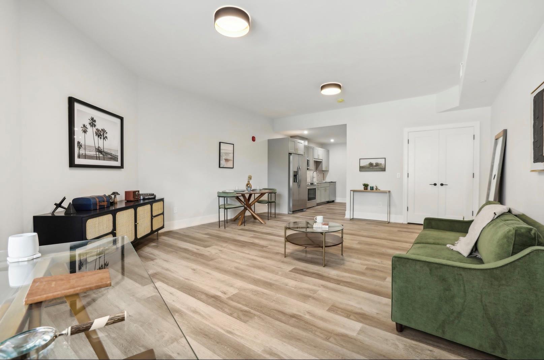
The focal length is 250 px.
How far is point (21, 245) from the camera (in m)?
1.438
